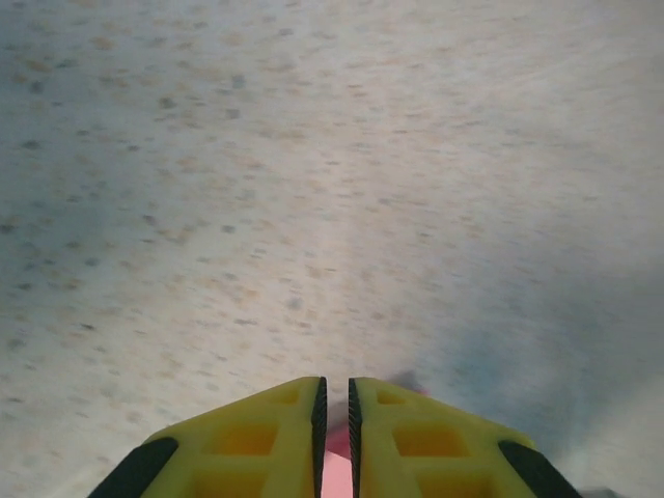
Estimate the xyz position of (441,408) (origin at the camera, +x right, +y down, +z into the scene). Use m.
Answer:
(0.020, 0.029, 0.073)

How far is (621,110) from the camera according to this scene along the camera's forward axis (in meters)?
0.327

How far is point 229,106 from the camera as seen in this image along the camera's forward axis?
14.1cm

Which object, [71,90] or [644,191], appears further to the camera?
[644,191]

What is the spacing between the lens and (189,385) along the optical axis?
135 millimetres

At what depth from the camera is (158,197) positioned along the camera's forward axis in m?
0.128

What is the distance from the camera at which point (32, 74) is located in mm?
109

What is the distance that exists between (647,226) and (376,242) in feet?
1.079

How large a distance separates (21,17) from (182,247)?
0.245 ft

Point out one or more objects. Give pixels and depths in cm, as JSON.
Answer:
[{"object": "table", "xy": [260, 156], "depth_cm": 14.8}]

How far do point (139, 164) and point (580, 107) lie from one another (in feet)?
0.977

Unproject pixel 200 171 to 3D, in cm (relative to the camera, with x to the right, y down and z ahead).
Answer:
(-4.4, -2.6, 13.6)

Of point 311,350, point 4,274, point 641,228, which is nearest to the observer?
point 4,274

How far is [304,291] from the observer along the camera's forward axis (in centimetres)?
16.0

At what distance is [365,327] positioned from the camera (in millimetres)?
178

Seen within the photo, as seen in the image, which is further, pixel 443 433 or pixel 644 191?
pixel 644 191

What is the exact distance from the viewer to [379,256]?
7.16 inches

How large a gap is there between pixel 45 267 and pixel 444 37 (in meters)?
0.199
